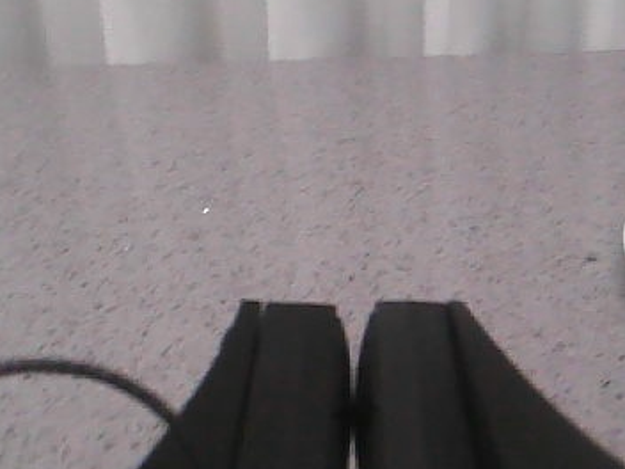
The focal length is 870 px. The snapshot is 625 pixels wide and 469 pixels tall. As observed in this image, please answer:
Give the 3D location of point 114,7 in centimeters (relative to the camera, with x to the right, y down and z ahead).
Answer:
(-15.5, -17.8, 68.6)

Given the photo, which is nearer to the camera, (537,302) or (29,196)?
(537,302)

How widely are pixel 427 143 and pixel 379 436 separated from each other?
0.432 m

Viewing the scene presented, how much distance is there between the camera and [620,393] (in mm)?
299

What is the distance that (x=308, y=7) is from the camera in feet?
2.229

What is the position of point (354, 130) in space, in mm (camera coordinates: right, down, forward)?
(26, -65, 540)

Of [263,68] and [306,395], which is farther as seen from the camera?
[263,68]

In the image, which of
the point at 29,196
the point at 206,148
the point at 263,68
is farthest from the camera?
the point at 263,68

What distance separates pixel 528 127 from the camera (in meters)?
0.532

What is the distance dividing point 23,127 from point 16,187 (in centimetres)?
10.3

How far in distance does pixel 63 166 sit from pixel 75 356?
198 mm

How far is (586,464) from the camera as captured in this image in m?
0.080

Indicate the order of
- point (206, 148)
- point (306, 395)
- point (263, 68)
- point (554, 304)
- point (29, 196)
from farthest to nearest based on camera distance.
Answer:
1. point (263, 68)
2. point (206, 148)
3. point (29, 196)
4. point (554, 304)
5. point (306, 395)

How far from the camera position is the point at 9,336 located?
35.4 centimetres

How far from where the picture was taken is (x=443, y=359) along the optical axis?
109mm

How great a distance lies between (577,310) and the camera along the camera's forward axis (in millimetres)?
346

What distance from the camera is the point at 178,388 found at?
0.317m

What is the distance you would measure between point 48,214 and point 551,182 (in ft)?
0.850

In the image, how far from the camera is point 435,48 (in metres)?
0.685

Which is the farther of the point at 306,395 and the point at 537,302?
the point at 537,302

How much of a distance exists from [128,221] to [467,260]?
170mm

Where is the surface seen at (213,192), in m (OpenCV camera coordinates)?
(-0.052, -0.022, 0.465)

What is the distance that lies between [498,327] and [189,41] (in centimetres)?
46.0
